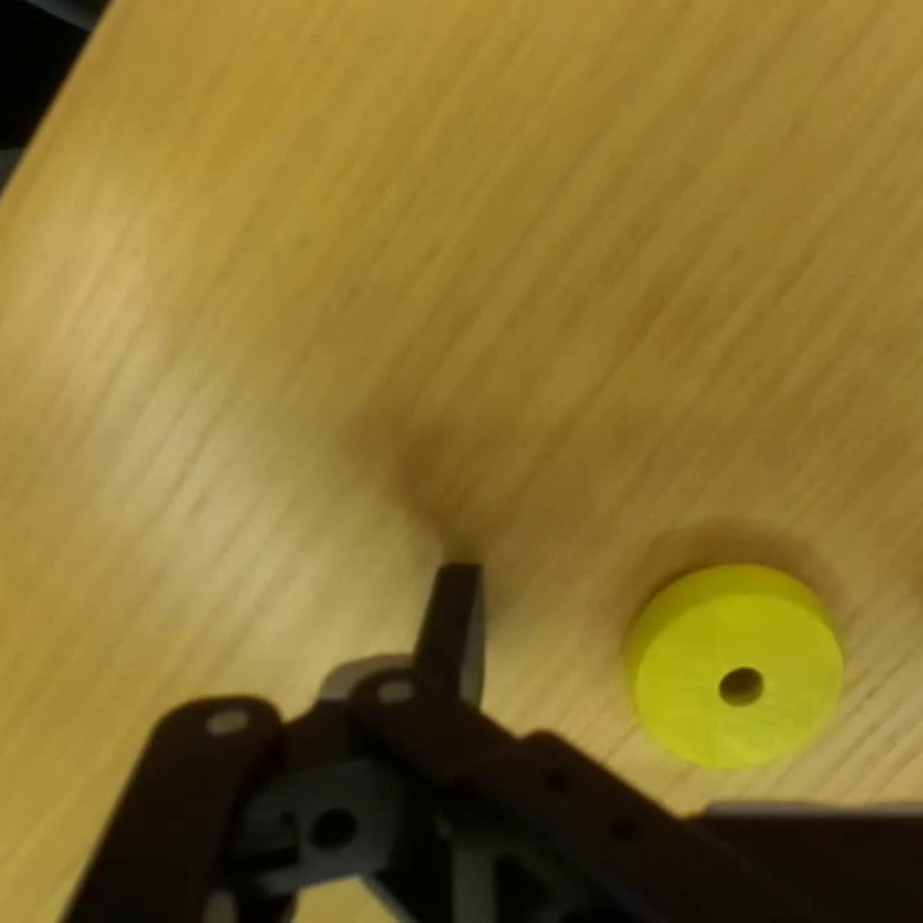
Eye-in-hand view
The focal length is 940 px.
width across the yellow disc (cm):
3.4
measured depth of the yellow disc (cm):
15.5
